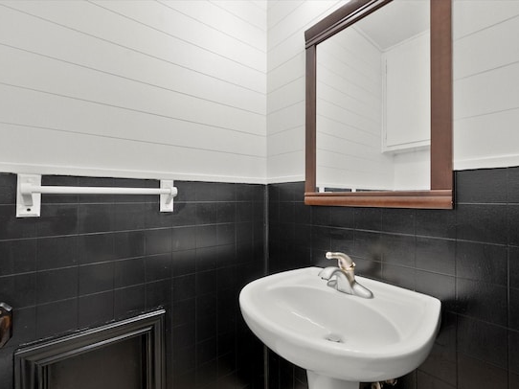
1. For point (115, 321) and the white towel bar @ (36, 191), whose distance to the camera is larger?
point (115, 321)
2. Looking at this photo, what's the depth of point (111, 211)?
85.2 centimeters
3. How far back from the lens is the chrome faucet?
83.1 centimeters
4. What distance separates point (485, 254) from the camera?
66.7 centimeters
